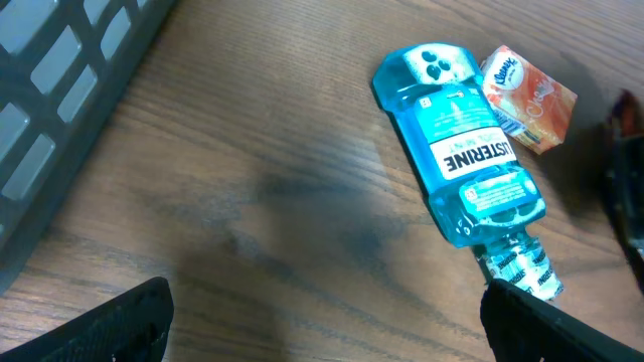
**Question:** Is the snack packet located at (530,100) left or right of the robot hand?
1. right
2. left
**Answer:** 1

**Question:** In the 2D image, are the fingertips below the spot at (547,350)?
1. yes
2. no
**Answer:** 2

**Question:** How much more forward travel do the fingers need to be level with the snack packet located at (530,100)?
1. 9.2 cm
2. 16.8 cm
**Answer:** 2

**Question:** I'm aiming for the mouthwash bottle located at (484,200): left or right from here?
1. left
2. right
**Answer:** 2

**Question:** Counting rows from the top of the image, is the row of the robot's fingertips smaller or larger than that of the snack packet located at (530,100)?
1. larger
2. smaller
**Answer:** 1

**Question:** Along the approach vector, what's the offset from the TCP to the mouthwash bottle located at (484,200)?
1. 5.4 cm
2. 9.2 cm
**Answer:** 2

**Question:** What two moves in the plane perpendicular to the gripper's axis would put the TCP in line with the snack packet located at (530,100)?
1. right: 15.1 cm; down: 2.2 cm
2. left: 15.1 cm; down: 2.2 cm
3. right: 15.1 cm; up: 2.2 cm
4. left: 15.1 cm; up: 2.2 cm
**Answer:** 3

